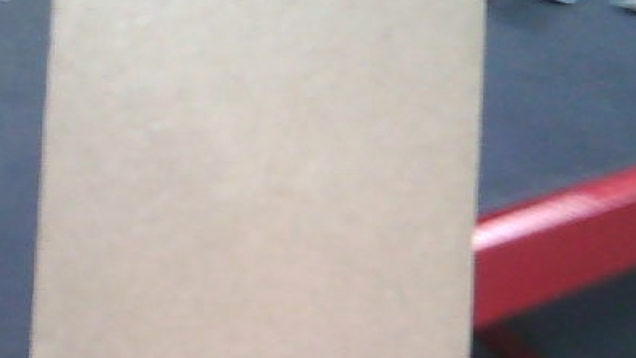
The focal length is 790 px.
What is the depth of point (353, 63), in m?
0.09
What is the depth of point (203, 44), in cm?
8.4
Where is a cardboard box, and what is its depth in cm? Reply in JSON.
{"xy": [255, 258], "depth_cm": 8.3}
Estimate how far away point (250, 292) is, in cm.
8.3
